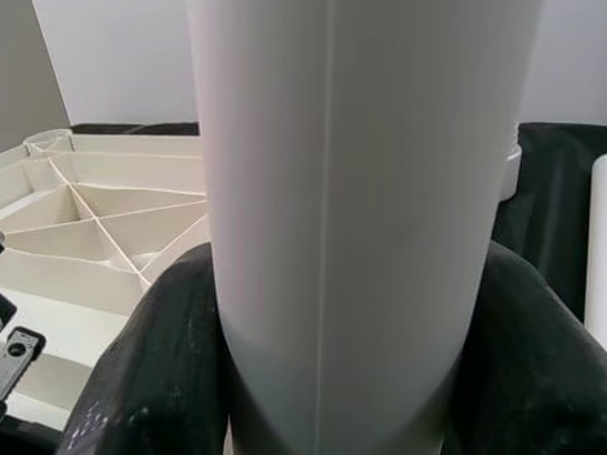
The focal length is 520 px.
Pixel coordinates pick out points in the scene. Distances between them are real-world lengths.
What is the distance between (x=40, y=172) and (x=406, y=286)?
22.85 inches

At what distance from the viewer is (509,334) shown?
0.06 metres

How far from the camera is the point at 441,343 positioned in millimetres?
61

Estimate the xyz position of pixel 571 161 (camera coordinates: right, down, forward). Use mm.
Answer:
(260, -64, 510)

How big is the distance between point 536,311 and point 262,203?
0.118 feet

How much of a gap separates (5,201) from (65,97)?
1.078 feet

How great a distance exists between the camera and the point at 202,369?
61mm

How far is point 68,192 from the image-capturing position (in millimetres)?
546

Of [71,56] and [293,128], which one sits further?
[71,56]

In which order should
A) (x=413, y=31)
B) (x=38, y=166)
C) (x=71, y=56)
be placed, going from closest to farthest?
(x=413, y=31), (x=38, y=166), (x=71, y=56)

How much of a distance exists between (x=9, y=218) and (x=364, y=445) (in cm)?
51.3

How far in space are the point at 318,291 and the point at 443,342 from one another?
0.02 m

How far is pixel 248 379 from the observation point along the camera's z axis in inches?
2.56

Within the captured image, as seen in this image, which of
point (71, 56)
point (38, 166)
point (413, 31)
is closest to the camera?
point (413, 31)

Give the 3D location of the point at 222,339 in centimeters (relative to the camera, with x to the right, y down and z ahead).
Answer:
(-1.1, 1.5, 6.8)

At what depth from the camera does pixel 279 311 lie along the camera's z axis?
0.06 metres

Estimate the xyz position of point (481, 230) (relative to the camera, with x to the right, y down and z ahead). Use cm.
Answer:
(2.0, 0.0, 5.9)

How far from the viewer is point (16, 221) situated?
490 millimetres

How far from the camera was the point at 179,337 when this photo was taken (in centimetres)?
6.2

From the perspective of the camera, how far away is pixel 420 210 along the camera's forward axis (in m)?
0.05

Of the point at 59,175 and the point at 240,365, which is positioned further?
the point at 59,175

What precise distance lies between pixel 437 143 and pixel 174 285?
0.126ft
